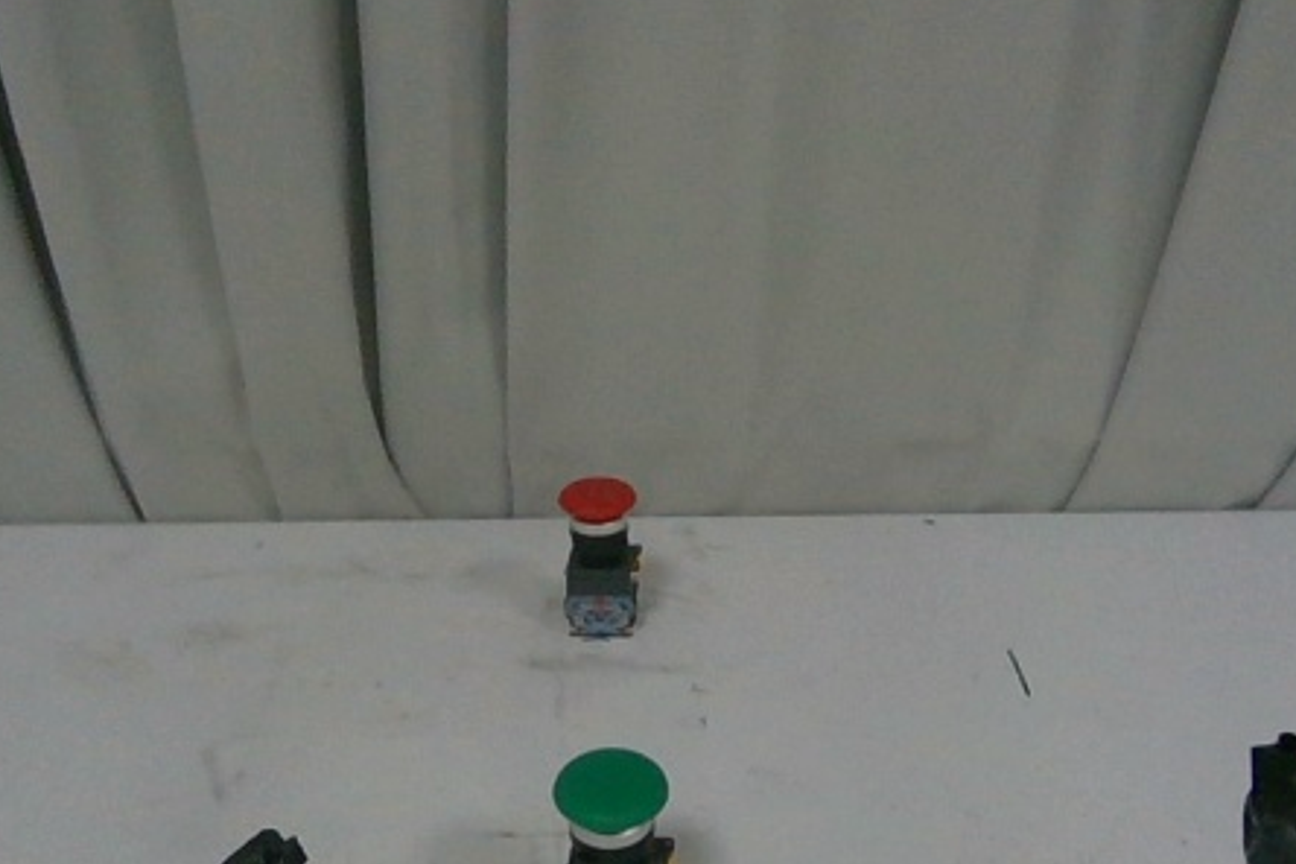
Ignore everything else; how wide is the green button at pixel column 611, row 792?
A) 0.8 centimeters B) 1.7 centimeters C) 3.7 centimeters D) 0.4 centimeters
C
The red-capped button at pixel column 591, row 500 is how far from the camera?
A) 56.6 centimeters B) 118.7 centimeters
A
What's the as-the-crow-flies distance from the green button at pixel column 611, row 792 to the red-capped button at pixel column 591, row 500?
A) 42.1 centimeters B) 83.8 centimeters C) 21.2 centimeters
C
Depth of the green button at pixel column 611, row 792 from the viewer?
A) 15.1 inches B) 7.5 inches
A
